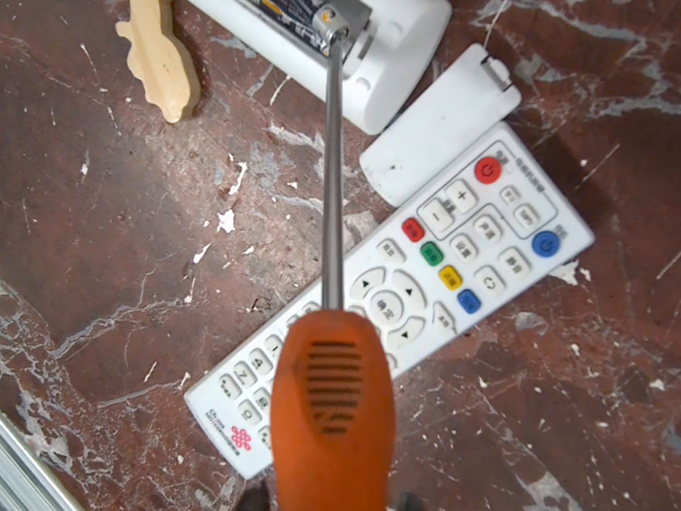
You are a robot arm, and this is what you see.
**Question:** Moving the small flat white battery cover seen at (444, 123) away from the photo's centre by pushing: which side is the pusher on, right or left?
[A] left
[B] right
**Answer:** [A] left

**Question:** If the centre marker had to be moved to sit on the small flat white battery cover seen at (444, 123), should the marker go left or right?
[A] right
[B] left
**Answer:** [A] right

